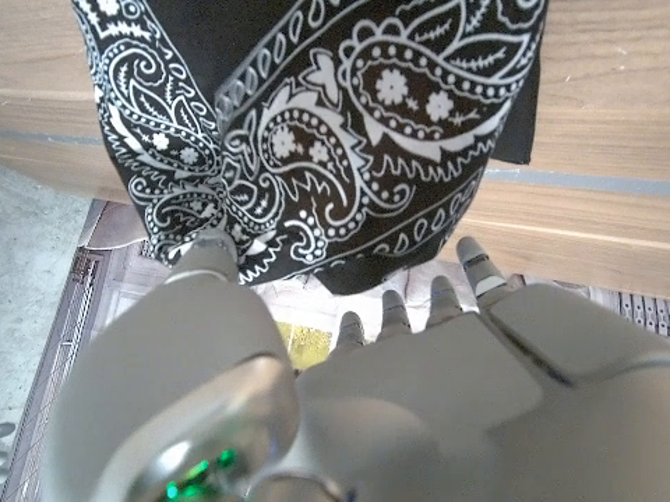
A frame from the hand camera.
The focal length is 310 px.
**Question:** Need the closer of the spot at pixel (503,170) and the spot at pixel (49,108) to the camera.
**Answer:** The spot at pixel (503,170) is the nearer one.

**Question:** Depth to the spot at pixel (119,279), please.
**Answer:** About 0.746 m from the camera.

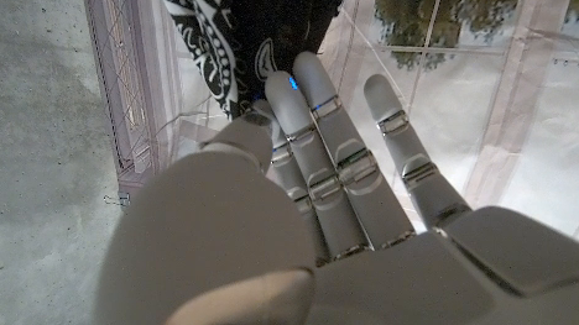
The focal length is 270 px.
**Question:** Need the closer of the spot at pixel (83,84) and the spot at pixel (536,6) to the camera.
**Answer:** The spot at pixel (536,6) is the nearer one.

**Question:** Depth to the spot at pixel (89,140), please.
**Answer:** About 0.771 m from the camera.

